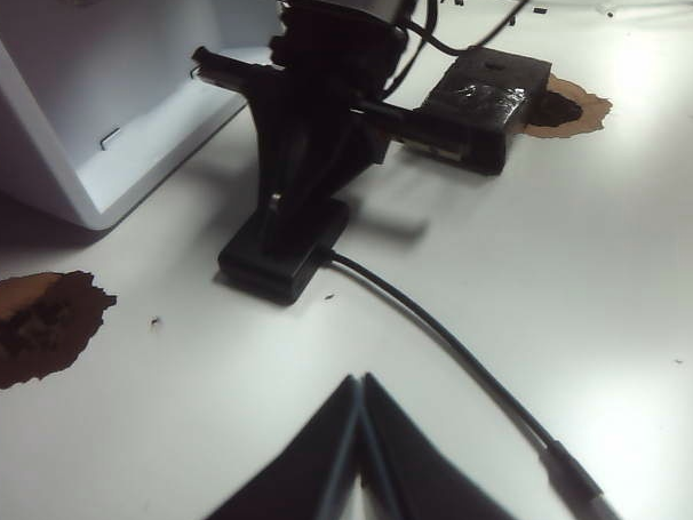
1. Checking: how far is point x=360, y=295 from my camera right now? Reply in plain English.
Looks like 30.0 centimeters.
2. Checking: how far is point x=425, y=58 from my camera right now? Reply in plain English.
Looks like 45.6 centimeters.
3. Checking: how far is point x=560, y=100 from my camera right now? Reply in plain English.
Looks like 40.7 centimeters.
